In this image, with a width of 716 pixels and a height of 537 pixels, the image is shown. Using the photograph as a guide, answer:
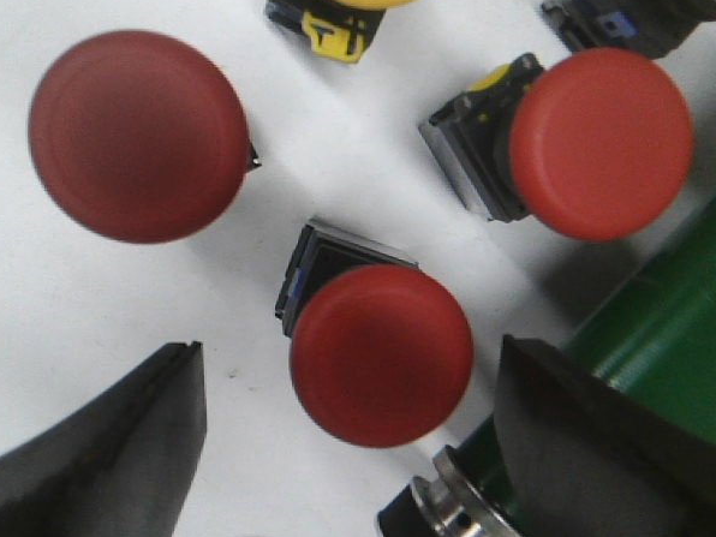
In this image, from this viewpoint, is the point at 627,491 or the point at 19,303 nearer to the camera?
the point at 627,491

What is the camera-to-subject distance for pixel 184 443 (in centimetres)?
10.6

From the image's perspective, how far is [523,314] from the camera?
0.671ft

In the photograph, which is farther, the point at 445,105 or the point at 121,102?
the point at 445,105

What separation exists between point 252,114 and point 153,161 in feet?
0.26

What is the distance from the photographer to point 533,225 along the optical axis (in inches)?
7.83

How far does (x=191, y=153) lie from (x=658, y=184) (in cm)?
9.3

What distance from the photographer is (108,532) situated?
0.253 ft

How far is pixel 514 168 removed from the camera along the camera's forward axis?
0.393ft

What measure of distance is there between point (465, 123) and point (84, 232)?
11.7 cm

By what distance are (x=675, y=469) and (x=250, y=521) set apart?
0.17 m

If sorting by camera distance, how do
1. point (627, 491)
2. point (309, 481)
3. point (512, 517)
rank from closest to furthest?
point (627, 491)
point (512, 517)
point (309, 481)

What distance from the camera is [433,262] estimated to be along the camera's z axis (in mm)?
197

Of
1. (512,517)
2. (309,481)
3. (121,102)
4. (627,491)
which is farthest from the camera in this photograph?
(309,481)

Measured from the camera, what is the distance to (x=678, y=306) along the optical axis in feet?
0.45

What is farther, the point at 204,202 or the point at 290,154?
the point at 290,154

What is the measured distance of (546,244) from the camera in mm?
201

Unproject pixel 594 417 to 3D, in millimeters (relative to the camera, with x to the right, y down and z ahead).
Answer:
(33, 21, 85)

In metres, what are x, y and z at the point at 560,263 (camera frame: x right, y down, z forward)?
(0.069, -0.002, 0.203)

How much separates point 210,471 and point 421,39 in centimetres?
15.6

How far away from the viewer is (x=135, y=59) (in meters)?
0.10

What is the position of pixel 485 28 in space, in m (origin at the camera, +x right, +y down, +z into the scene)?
(0.040, -0.075, 0.183)

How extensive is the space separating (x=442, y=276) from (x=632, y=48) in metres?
0.09
